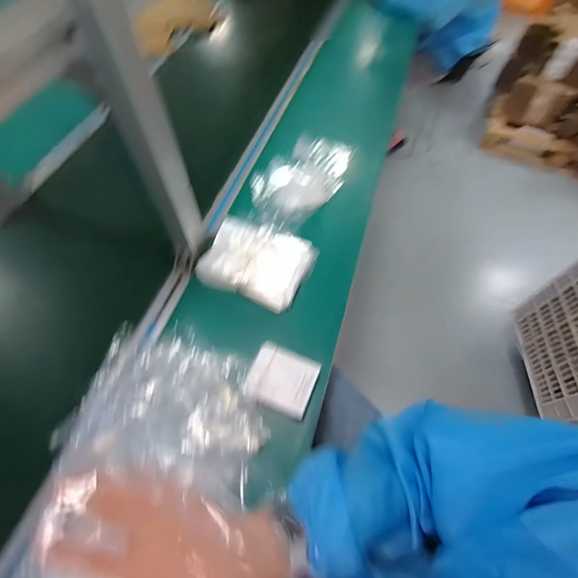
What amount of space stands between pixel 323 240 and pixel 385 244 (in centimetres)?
217.4

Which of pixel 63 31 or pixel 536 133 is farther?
pixel 536 133

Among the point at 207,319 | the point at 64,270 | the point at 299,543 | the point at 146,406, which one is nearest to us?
the point at 299,543

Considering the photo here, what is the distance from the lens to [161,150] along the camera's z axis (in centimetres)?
43.3

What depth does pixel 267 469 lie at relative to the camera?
0.463 meters

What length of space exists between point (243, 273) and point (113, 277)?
21.10 inches

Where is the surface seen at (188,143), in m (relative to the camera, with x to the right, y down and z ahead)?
(-0.315, -0.456, 1.012)

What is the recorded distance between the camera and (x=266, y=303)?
577 millimetres

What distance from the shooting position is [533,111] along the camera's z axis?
211.5cm

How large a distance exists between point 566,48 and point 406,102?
1.030 meters

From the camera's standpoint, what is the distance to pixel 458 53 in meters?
1.496

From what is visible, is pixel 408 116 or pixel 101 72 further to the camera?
pixel 408 116

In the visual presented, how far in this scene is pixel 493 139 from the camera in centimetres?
197.4

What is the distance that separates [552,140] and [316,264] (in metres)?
2.387

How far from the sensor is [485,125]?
221.3 centimetres

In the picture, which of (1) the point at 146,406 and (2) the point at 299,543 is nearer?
(2) the point at 299,543

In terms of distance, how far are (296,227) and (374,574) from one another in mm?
556

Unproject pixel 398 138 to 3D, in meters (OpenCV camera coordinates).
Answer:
(0.689, -0.949, 2.026)

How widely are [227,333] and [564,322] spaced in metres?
1.122

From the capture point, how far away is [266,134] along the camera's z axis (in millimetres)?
850

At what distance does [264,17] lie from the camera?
166.6 centimetres

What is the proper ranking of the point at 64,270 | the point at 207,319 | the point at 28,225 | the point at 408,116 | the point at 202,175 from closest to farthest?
the point at 207,319 → the point at 28,225 → the point at 64,270 → the point at 202,175 → the point at 408,116

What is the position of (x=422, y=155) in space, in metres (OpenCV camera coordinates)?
(0.874, -0.874, 2.103)
